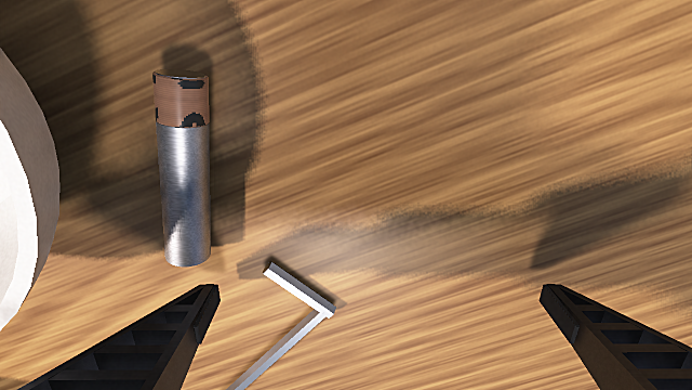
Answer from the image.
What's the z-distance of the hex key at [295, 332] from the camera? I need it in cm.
10.9 centimetres from the camera.
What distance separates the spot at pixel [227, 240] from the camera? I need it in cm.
Around 10.0 centimetres.
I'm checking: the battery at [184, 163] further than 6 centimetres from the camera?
yes
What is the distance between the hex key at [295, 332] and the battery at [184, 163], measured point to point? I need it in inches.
Best guess: 2.3 inches.
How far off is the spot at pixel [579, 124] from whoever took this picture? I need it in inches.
It's roughly 3.5 inches from the lens.
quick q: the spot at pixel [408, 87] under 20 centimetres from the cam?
yes
